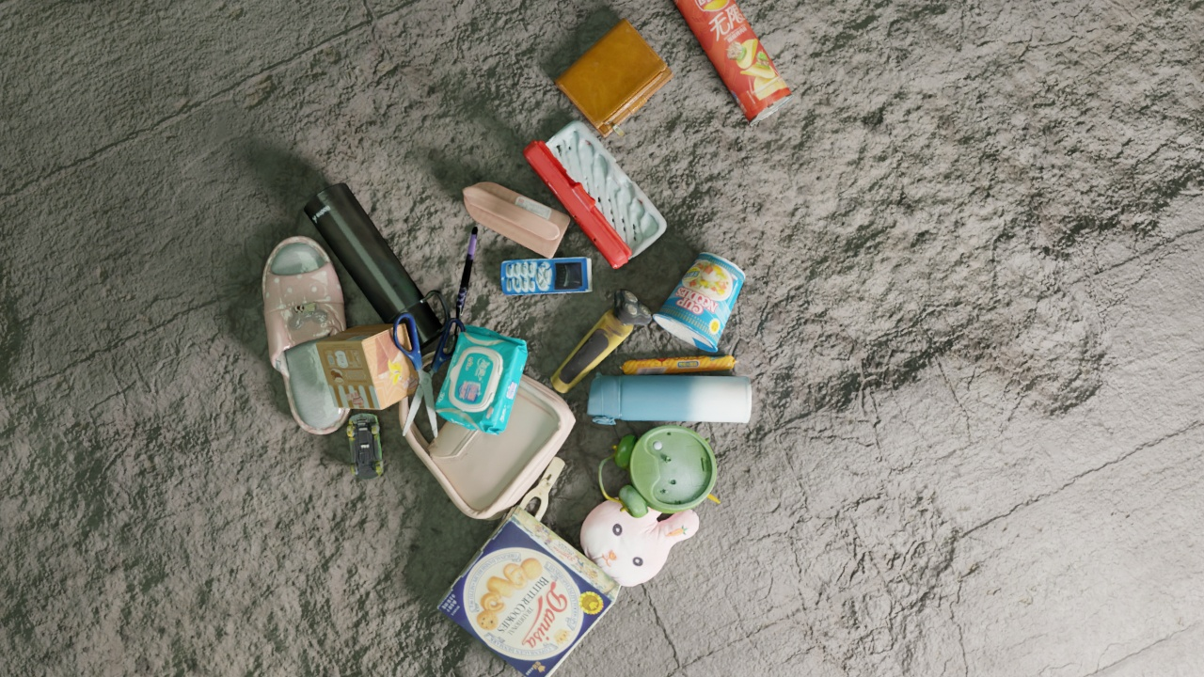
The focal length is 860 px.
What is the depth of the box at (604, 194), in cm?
115.2
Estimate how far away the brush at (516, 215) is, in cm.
116.5
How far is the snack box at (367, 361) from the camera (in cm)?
113.8
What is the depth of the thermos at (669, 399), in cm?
117.2
